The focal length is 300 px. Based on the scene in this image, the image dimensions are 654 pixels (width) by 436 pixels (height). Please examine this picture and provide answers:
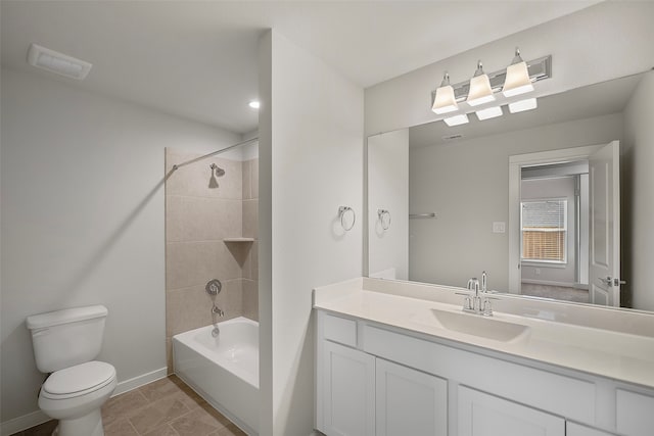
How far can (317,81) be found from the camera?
6.52 feet

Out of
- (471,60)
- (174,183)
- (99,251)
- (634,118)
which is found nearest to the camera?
(634,118)

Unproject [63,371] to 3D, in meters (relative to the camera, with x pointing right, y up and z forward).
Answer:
(-1.75, -1.02, 2.01)

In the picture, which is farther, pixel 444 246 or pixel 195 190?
pixel 195 190

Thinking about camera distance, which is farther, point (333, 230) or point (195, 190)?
point (195, 190)

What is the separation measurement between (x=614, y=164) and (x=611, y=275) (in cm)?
53

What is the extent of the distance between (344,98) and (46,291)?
2579 mm

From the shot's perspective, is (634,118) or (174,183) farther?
(174,183)

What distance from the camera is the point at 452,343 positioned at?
1.38 meters

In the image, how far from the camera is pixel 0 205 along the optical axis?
2.00 meters

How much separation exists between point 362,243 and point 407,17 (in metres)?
1.48

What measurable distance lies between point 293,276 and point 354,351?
55cm

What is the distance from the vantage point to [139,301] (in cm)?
265

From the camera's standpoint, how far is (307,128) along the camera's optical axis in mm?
1915

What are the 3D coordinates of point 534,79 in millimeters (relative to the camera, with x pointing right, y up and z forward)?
(1128, 754, 1632)

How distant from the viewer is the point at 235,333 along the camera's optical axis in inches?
128

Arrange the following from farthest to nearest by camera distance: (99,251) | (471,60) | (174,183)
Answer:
(174,183), (99,251), (471,60)

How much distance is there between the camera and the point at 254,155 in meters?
3.36

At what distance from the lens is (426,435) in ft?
4.70

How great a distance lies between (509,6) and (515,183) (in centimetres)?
91

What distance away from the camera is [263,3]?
1.49 metres

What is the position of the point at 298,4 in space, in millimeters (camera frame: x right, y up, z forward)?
(-140, 1063, 1497)

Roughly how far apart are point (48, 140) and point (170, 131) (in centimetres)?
90
